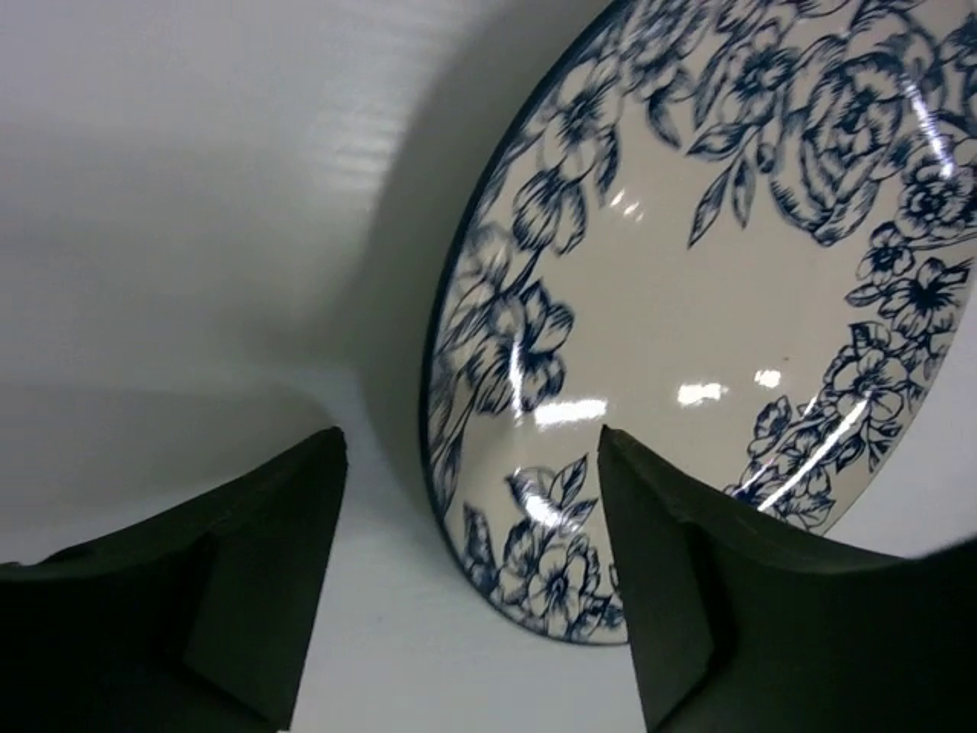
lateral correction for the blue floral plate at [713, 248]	Right: 7.0 centimeters.
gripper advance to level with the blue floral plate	5.3 centimeters.
